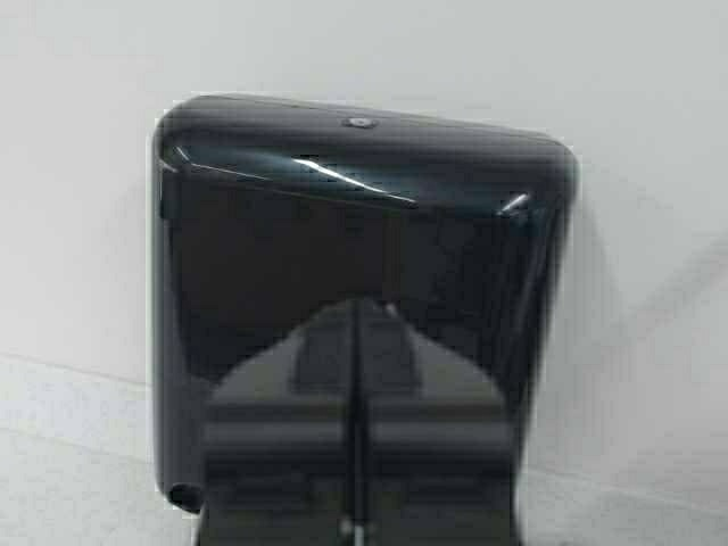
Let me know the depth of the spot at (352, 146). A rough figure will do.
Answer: Its depth is about 501 millimeters.
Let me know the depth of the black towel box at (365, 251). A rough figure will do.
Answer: Its depth is about 501 millimeters.
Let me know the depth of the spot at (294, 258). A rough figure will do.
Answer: Its depth is about 514 millimeters.
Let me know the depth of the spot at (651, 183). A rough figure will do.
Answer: Its depth is about 608 millimeters.
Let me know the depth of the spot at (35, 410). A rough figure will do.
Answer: Its depth is about 844 millimeters.
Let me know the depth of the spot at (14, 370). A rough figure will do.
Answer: Its depth is about 832 millimeters.
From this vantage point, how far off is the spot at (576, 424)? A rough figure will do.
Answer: 695 millimeters.
